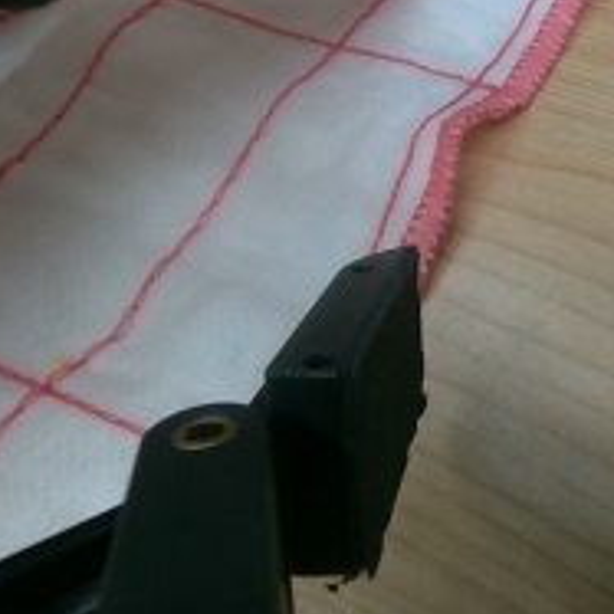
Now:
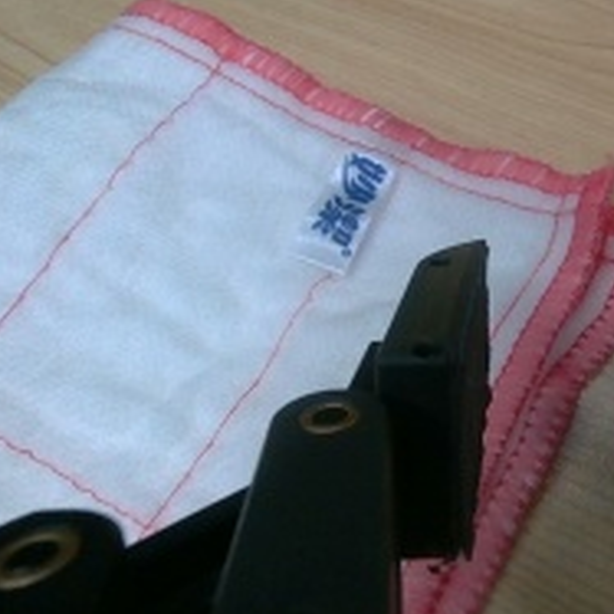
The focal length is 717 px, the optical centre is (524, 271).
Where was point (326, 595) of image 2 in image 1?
on the gripper
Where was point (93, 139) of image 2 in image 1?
out of view
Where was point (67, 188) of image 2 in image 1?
out of view
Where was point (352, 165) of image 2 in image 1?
out of view
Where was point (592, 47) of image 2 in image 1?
out of view
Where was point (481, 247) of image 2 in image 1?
on the gripper
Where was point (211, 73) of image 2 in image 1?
out of view
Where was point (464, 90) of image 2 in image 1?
out of view
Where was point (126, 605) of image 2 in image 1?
on the gripper
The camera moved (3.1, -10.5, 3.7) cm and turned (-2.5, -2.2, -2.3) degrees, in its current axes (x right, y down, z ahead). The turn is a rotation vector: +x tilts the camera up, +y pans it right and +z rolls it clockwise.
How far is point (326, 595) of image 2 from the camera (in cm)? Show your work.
In image 1: it moves with the camera, so can't triangulate
Depth by eye ≈ 5.1 cm
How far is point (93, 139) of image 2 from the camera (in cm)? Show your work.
In image 1: out of view, so can't triangulate
Depth by eye ≈ 14.5 cm
